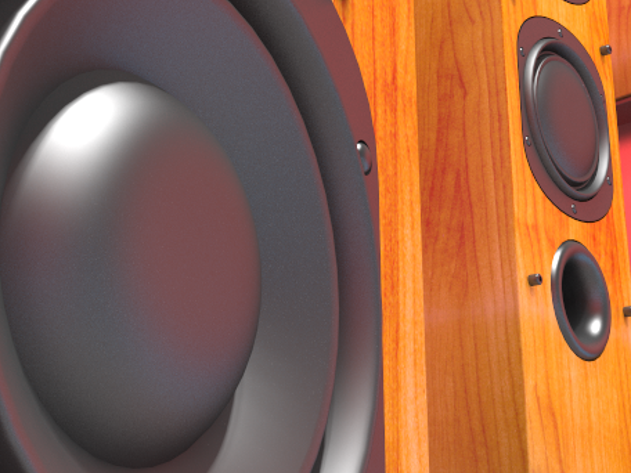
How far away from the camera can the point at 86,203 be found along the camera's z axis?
34 cm

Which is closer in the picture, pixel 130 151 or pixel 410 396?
pixel 130 151

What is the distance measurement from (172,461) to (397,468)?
5.0 inches

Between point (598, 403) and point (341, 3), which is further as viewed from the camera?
point (598, 403)

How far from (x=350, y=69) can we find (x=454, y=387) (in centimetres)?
52

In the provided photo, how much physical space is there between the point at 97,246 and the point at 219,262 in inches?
2.2

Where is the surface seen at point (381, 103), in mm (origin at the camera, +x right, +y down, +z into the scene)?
(28, -57, 525)

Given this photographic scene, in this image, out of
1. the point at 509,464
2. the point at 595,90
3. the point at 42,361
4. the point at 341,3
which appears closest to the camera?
the point at 42,361

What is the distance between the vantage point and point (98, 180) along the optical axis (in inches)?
13.7

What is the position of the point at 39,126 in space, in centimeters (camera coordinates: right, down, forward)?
(-8, -3, 35)

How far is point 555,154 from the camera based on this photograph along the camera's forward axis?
1.04 m

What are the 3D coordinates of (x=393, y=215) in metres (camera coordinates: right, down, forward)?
(0.03, -0.01, 0.52)

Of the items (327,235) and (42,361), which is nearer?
(42,361)

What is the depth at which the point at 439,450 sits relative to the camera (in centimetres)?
97

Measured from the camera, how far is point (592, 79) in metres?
1.12

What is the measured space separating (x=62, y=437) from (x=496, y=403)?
2.10 ft

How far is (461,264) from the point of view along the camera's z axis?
3.26ft

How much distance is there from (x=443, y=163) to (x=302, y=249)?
58 cm

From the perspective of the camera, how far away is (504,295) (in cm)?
96

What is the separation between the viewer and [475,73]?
1.02m

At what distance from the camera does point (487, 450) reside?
3.11 feet

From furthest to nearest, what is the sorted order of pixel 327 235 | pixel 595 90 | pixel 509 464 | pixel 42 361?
pixel 595 90 > pixel 509 464 > pixel 327 235 > pixel 42 361

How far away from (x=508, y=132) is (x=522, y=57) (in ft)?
0.26
